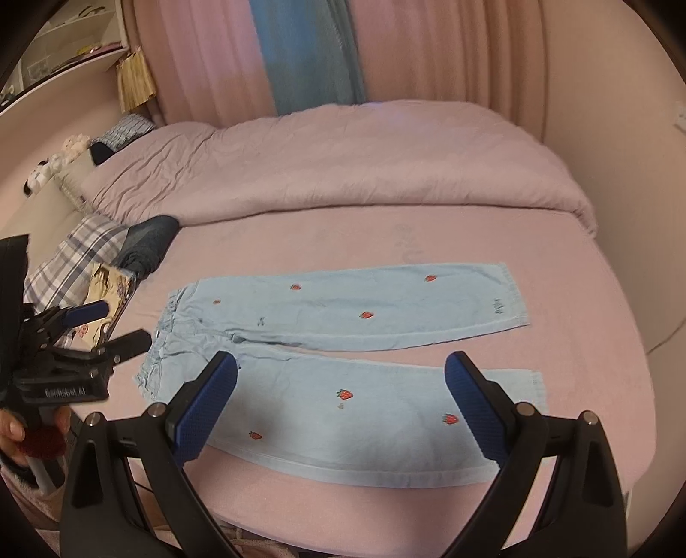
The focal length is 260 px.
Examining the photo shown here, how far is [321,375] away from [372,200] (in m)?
0.419

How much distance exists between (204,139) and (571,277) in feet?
5.054

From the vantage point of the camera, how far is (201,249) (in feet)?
2.097

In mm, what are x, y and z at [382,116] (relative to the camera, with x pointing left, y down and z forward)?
(-150, -651, 872)

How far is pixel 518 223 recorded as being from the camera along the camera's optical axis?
49.8cm

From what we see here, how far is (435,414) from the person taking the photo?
0.303 meters

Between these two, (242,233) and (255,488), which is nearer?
(255,488)

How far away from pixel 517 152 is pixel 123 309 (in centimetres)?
118.7

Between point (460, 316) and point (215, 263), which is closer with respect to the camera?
point (460, 316)

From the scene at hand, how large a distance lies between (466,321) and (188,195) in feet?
2.850

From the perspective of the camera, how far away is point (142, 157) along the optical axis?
0.857m

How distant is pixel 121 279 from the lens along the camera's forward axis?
558mm

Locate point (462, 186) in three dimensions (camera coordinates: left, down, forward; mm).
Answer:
(-273, -223, 536)

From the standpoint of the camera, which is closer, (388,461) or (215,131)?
(388,461)

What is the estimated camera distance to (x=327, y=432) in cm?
31.2

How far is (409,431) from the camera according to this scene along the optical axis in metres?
0.295

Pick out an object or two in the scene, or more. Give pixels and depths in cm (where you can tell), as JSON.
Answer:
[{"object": "printed cloth", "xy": [107, 287]}, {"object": "plaid cloth", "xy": [72, 257]}, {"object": "folded pink duvet", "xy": [343, 168], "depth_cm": 61.9}, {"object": "dark rolled garment", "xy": [148, 244], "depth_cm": 61.7}]

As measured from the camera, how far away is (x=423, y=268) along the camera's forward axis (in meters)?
0.471
